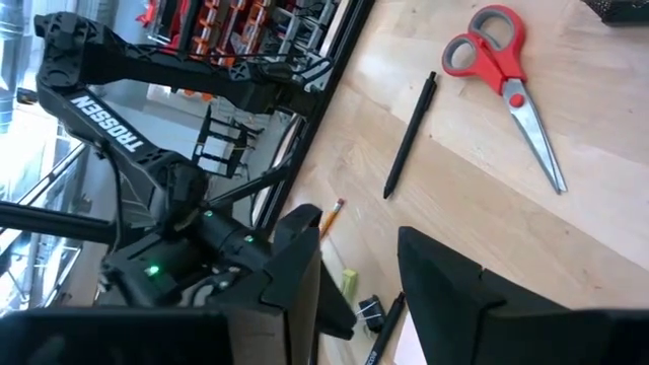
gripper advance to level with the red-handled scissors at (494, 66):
193 mm
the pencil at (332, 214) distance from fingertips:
366 mm
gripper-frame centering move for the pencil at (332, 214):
2 mm left, 151 mm down
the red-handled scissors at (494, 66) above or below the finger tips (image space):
Above
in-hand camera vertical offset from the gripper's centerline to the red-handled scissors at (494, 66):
53 mm up
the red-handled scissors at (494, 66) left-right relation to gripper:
Right
